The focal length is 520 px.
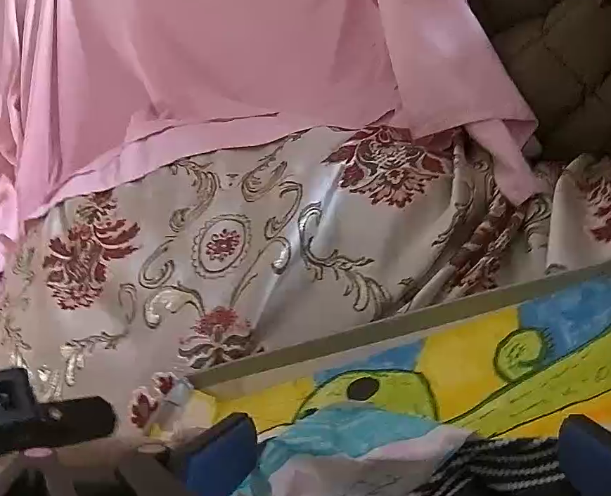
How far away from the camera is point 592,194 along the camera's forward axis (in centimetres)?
41.6

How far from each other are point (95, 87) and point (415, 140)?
626 millimetres

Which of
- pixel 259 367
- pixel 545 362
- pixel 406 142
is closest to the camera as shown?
pixel 545 362

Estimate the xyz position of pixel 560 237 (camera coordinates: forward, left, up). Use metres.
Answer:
(0.376, -0.199, 0.011)

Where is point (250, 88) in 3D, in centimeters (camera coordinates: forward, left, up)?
(83.4, 9.7, 26.1)

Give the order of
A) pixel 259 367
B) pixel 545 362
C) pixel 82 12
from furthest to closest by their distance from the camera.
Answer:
1. pixel 82 12
2. pixel 259 367
3. pixel 545 362

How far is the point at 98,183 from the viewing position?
66.5cm

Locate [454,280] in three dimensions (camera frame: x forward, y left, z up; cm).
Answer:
(43.0, -12.6, -2.7)

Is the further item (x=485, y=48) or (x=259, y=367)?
(x=485, y=48)

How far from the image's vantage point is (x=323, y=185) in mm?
486

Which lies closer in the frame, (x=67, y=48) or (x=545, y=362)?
(x=545, y=362)

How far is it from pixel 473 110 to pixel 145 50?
0.589 m

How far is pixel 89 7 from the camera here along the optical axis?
85.2 centimetres

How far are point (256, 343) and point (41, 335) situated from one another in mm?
252

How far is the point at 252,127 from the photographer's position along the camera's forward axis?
0.658 metres

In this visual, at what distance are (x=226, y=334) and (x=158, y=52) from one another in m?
0.607

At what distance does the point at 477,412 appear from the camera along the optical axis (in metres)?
0.272

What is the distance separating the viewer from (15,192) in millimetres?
867

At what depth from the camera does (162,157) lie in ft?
2.104

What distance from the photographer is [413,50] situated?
0.550 m

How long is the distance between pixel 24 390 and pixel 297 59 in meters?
0.765

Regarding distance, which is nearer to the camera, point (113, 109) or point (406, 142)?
point (406, 142)

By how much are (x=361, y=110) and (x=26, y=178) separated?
2.018ft
